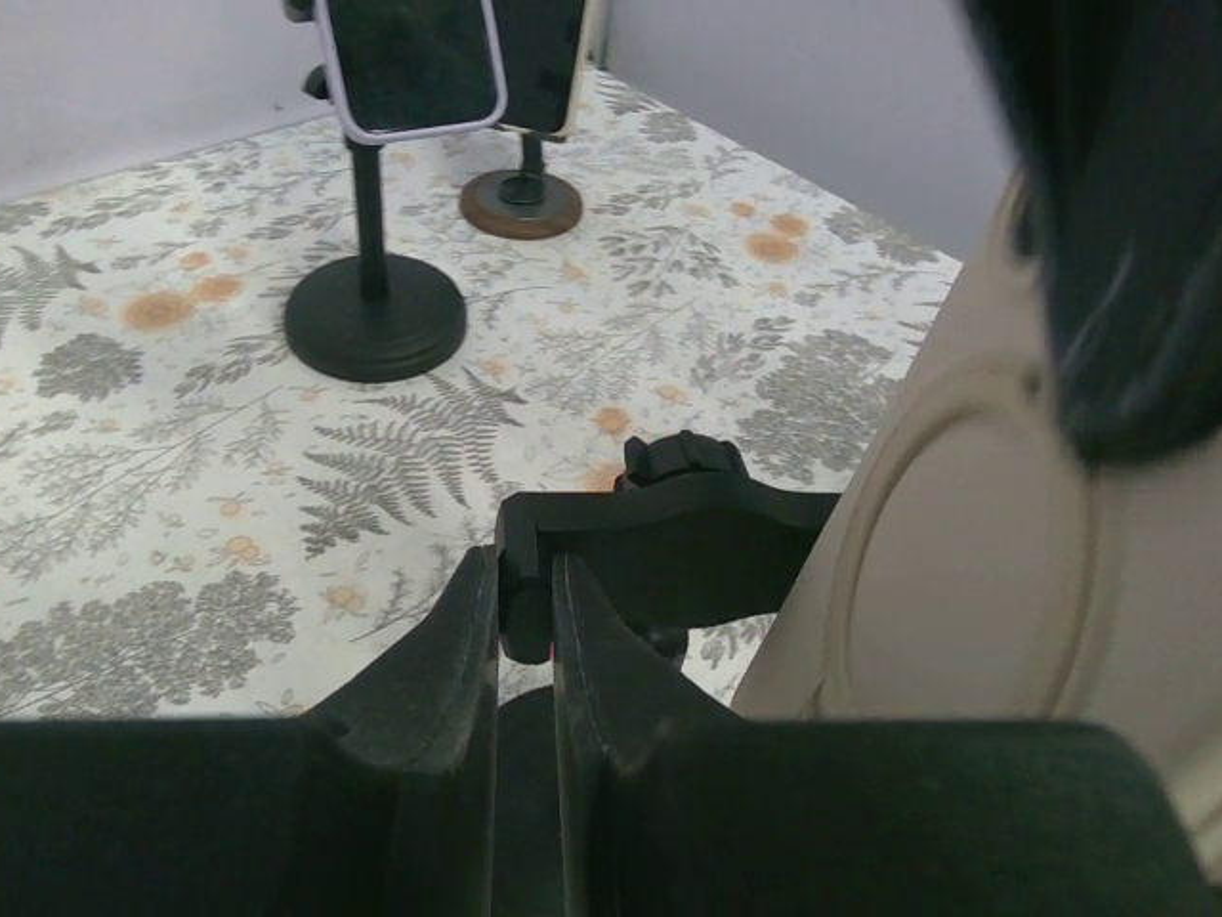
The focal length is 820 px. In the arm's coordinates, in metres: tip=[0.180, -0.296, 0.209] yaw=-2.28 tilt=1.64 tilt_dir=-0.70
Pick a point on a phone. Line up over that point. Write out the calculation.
Phone: pixel (413, 48)
Going straight down, the gripper lands at: (532, 570)
Offset right in the picture ≈ -0.054 m
Offset up in the picture ≈ 0.278 m
Picture right, in the arm's axes = (cos(yaw), sin(yaw)) = (cos(-2.28), sin(-2.28)) = (-0.651, -0.759)
Picture up, in the arm's axes = (-sin(yaw), cos(yaw)) = (0.759, -0.651)
Move = offset right · picture right + offset up · picture up = -0.054 · (-0.651, -0.759) + 0.278 · (0.759, -0.651) = (0.246, -0.140) m
Goal = tip + move = (0.180, -0.296) + (0.246, -0.140) = (0.426, -0.436) m
Distance to move = √(0.246² + (-0.140)²) = 0.283 m
Already lined up (within 0.02 m)? 0.283 ≥ 0.02, so no
